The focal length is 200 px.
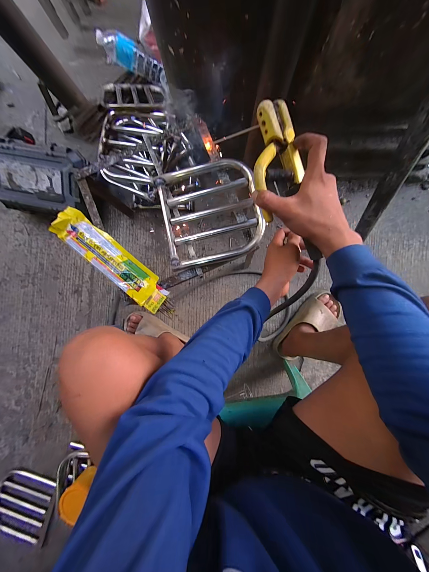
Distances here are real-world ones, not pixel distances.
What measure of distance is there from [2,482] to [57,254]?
2.987 ft

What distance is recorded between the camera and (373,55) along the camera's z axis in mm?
457

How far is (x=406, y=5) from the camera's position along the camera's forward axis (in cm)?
37.2

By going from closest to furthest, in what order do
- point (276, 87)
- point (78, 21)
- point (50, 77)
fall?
point (276, 87), point (50, 77), point (78, 21)

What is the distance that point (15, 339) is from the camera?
822 millimetres

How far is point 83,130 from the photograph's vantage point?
79.9cm

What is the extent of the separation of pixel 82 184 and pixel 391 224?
3.356 ft

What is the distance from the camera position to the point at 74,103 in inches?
29.67

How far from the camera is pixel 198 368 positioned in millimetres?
259

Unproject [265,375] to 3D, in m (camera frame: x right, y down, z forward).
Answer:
(0.193, 0.342, 0.766)

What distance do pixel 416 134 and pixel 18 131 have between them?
114.7cm

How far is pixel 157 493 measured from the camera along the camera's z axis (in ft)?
0.574

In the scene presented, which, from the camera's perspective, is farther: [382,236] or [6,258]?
[6,258]

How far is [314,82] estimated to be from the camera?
51.6cm

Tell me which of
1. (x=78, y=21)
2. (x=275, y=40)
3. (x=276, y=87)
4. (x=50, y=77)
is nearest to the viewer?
(x=275, y=40)

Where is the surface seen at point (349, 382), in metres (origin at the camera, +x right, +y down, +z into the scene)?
(0.218, 0.156, 0.323)

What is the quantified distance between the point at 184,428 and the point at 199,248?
64.3 centimetres

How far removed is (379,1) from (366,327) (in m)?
0.597

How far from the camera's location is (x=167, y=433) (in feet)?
0.691

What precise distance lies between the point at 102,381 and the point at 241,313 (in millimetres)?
205

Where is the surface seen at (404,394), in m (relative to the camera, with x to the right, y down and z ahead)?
(0.199, 0.114, 0.211)

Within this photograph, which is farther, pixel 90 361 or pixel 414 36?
pixel 414 36
